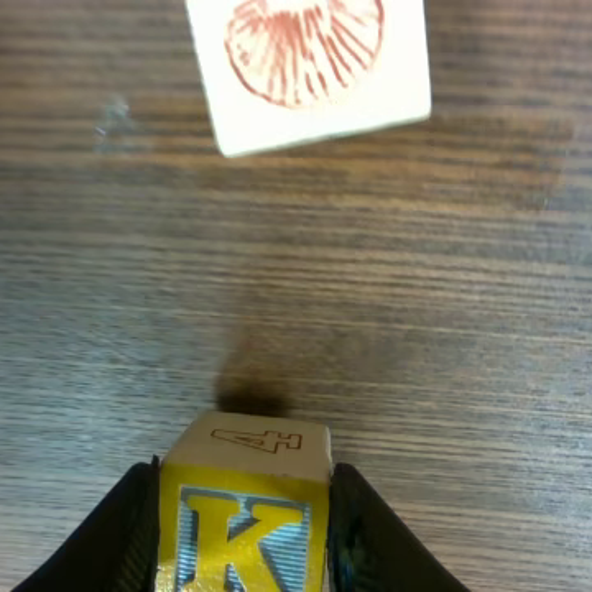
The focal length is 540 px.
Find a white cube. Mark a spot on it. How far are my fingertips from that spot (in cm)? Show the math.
Where the fingertips would meet: at (243, 490), depth ≈ 9.5 cm
White cube: at (313, 64), depth ≈ 7.2 cm
Forward = object depth - fingertip depth = 7.2 - 9.5 = -2.3 cm
Right of the fingertips ≈ 0.9 cm
Down from the fingertips ≈ -6.6 cm
Total distance = sqrt(forward^2 + right^2 + down^2) = sqrt((-2.3)^2 + 0.9^2 + (-6.6)^2) = 7.0 cm
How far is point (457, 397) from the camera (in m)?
0.122
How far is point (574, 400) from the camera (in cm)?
12.0
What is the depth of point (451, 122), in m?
0.102
